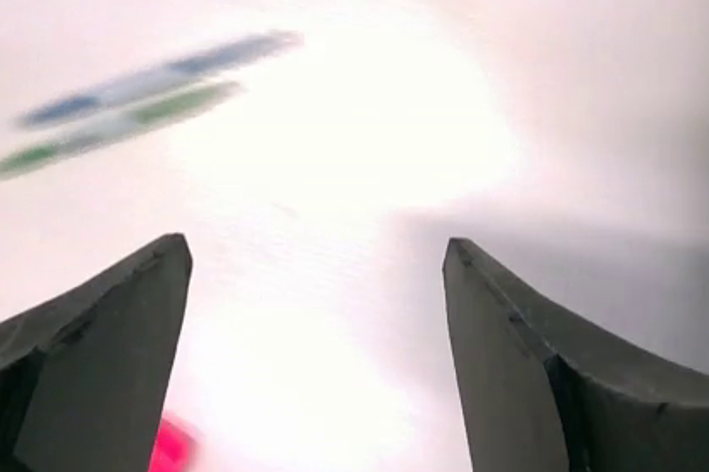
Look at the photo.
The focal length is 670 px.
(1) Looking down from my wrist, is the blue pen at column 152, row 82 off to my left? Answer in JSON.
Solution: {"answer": true}
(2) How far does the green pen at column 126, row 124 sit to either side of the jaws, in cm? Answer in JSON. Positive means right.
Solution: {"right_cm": -9.9}
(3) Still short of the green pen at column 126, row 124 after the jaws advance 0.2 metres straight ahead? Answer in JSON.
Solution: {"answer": false}
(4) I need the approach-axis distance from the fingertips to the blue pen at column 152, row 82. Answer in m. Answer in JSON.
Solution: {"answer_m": 0.156}
